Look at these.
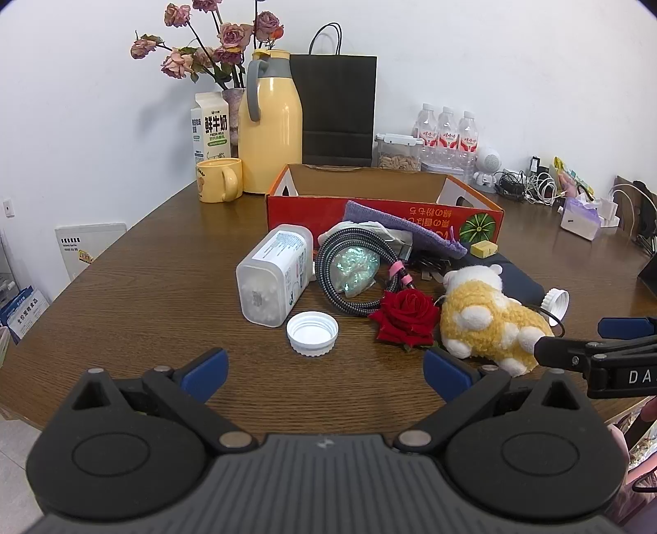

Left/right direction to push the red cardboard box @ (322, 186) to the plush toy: right.
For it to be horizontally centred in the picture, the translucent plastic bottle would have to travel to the left.
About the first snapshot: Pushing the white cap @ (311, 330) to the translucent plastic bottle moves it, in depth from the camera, farther
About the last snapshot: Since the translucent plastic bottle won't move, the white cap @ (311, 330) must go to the right in the image to meet it.
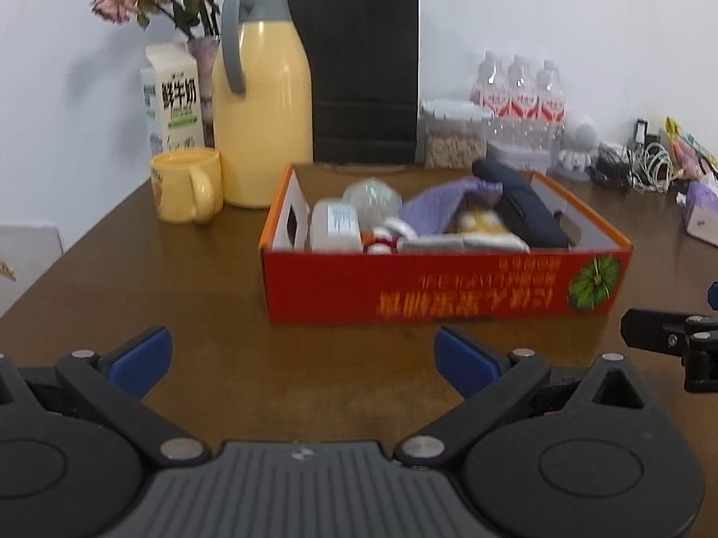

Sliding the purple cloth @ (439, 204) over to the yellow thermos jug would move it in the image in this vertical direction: up.
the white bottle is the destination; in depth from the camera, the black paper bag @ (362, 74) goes closer
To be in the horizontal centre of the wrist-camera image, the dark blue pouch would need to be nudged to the left.
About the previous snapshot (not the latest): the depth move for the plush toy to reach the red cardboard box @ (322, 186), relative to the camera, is farther
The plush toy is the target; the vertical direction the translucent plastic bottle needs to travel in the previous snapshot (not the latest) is down.
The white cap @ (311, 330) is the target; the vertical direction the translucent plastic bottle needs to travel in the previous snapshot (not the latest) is down.
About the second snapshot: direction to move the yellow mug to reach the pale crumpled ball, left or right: right
